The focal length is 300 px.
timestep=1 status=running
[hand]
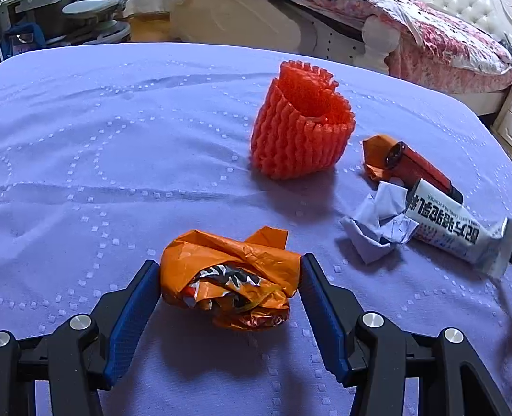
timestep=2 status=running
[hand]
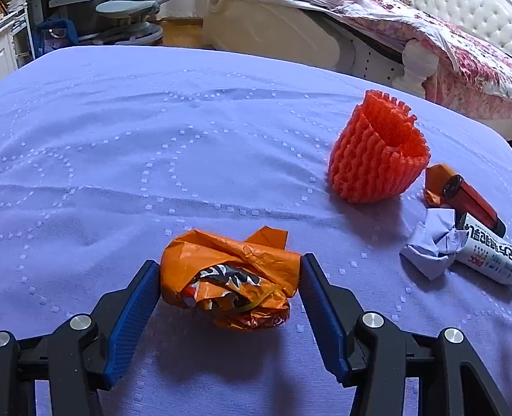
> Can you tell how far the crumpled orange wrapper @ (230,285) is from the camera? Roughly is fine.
The camera is 98 mm from the crumpled orange wrapper @ (230,285).
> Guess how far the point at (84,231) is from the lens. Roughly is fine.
Around 146 mm.
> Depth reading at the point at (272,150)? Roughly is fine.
I'd say 221 mm.
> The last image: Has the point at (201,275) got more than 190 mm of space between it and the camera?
no
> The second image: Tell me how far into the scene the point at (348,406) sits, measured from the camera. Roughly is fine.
The depth is 108 mm.
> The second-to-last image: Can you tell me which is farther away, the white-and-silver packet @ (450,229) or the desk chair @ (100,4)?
The desk chair, it's more distant.
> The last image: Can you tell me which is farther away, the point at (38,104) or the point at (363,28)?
Probably the point at (363,28).
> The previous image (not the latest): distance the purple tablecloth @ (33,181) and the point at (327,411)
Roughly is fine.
Around 219 mm.
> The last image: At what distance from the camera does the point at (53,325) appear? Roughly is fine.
It's roughly 108 mm from the lens.
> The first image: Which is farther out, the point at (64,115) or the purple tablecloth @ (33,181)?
I think the point at (64,115).
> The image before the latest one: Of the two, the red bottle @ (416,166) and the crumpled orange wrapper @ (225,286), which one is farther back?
That would be the red bottle.
